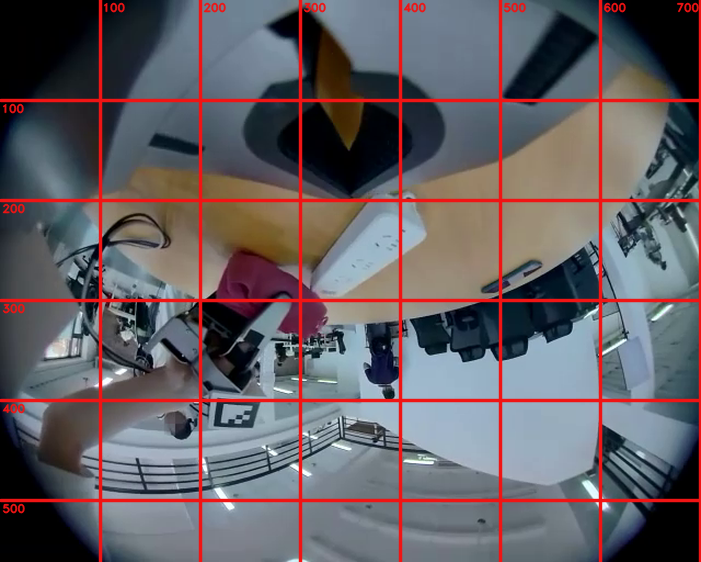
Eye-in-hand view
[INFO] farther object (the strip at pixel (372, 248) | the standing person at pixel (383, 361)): The standing person
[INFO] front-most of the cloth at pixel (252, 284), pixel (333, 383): The cloth at pixel (252, 284)
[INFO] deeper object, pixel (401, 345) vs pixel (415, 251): Pixel (401, 345)
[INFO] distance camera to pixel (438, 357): 2.3 meters
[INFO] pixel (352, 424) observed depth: 4.3 meters
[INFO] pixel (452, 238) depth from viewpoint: 0.2 meters
